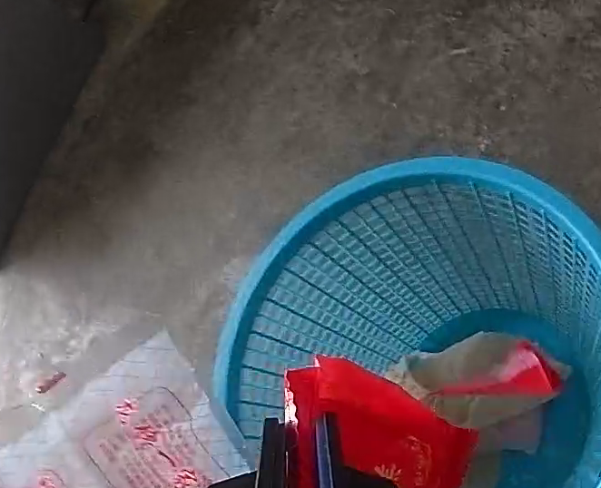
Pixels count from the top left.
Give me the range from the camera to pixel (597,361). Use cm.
32.6 cm from the camera.
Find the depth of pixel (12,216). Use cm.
Around 103.9 cm.
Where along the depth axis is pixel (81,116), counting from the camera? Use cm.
Roughly 104.3 cm.
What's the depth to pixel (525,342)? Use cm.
The camera is 41.2 cm from pixel (525,342).
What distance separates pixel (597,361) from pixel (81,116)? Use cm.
I'd say 101.1 cm.
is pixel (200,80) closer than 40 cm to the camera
nope
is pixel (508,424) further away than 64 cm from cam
nope
